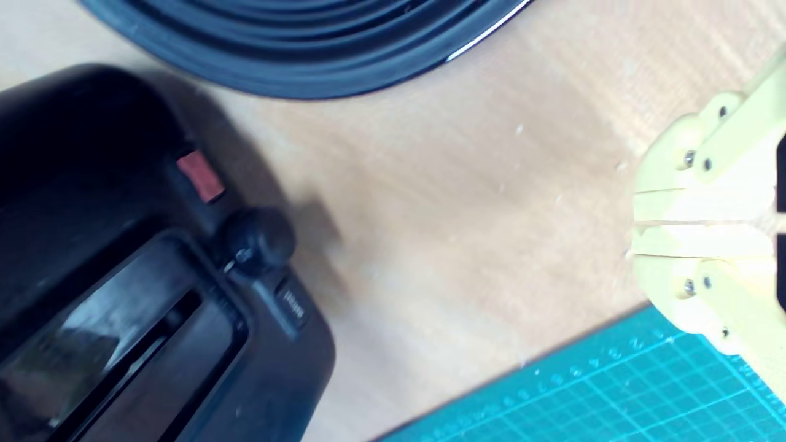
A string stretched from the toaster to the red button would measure 53 millimeters.
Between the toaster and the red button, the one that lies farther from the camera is the red button.
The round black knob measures 38 millimeters across.
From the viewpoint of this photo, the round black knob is 240 millimeters away.
